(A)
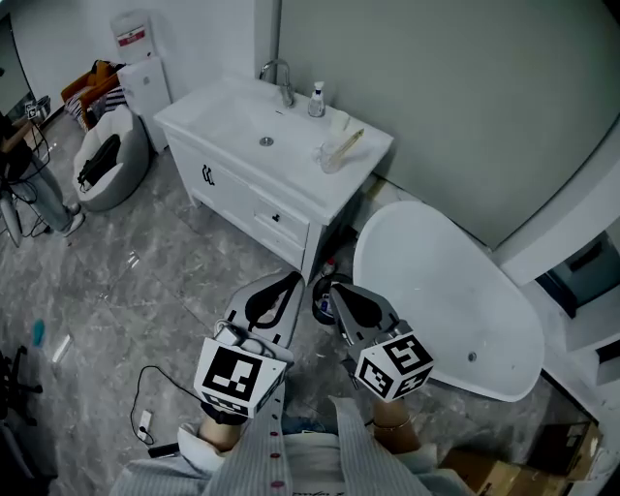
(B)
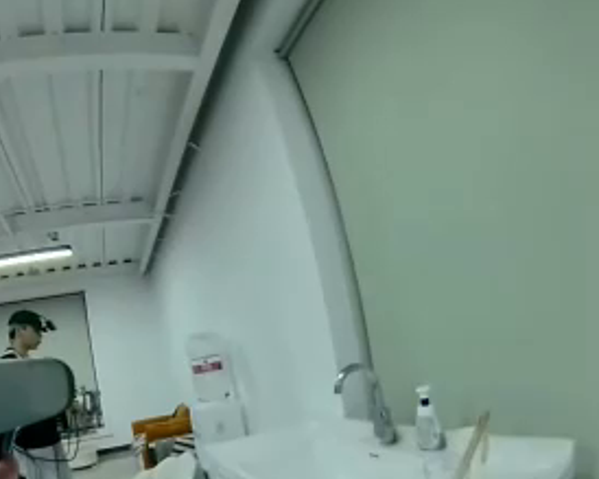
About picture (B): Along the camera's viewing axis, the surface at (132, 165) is 2.66m out.
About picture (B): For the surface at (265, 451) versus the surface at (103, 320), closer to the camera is the surface at (265, 451).
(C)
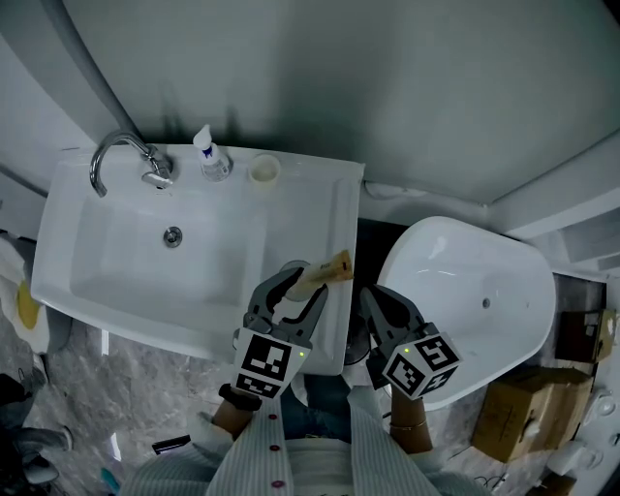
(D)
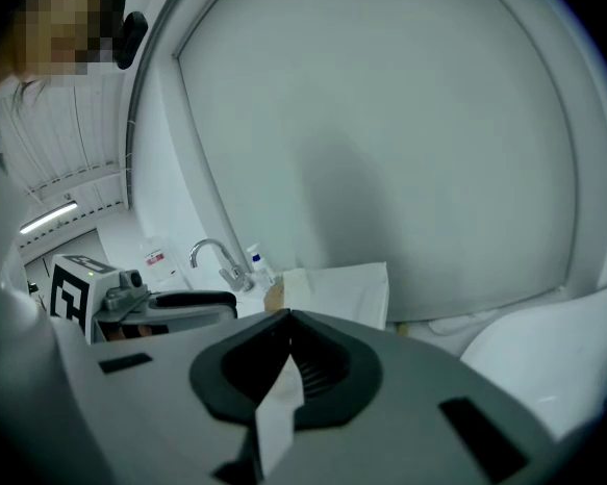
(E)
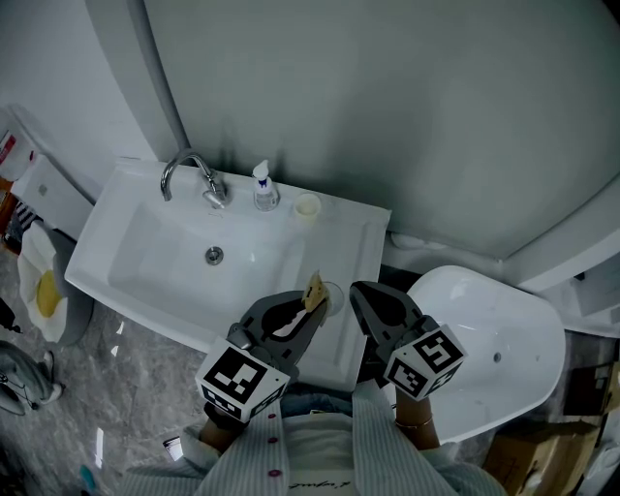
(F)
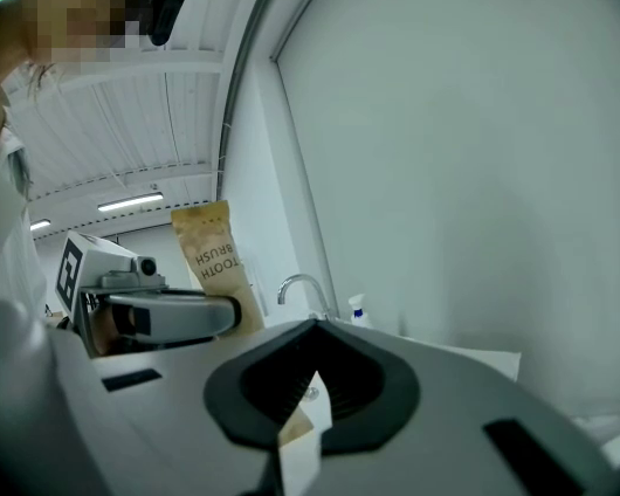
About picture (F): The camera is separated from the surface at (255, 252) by 1.55m.
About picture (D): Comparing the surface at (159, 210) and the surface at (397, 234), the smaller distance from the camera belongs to the surface at (397, 234).
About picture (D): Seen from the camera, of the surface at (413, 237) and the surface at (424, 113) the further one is the surface at (413, 237).
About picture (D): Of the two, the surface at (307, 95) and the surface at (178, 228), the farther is the surface at (178, 228).
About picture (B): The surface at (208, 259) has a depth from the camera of 2.33m.
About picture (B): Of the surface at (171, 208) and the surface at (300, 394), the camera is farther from the surface at (171, 208).
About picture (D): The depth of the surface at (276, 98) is 0.43m.
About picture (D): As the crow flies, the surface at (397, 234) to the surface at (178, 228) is 1.30m.
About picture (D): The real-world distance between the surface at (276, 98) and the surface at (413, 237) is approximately 0.66m.
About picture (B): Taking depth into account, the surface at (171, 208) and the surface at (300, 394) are 2.48m apart.
